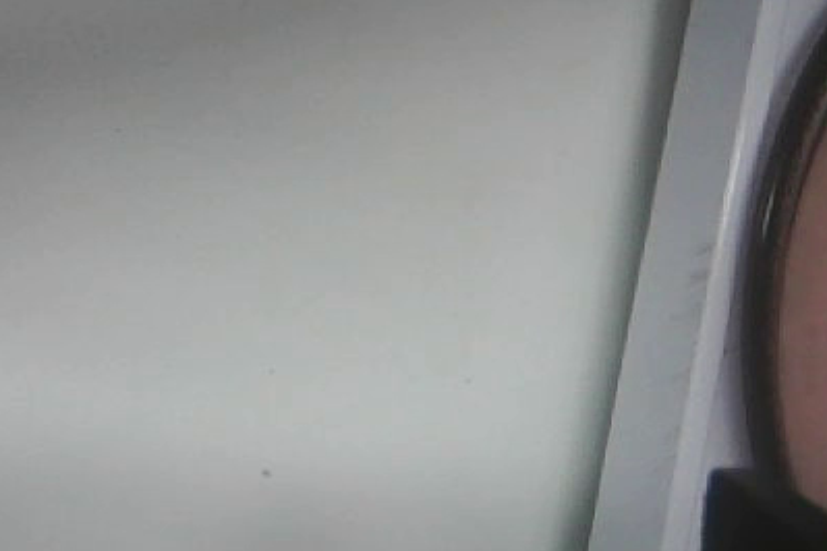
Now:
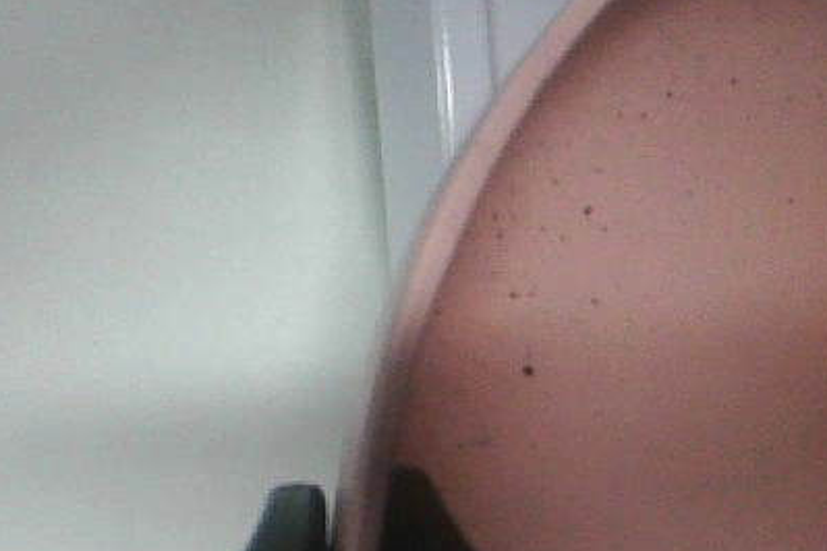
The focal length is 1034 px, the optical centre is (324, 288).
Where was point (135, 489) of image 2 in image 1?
[481, 156]
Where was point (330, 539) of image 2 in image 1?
on the gripper
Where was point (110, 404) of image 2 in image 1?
[480, 103]
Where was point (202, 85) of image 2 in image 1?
out of view
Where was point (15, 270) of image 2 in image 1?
[452, 6]
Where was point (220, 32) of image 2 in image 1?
out of view
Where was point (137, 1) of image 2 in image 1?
out of view
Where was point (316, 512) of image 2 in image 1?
on the gripper
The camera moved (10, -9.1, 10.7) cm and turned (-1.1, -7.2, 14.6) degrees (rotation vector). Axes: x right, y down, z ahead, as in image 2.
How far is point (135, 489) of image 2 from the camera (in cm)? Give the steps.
Match in image 1: (481, 156)
Lens distortion: small
With the camera's turn undone = (481, 156) rotated by (1.1, 7.2, -14.6) degrees = (574, 79)
Shift in x = 574 - 135 = 439 px
Pixels from centre = 574 - 324 = 250 px
Depth = (focal length * move right - pixels from centre * move ahead) / shift = (1034 * 10 - 250 * 10.7) / 439 = (10340 - 2675) / 439 = 7665 / 439 = 17.5 cm
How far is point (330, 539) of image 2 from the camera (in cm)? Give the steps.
Match in image 1: it moves with the camera, so can't triangulate
Depth by eye ≈ 10.6 cm
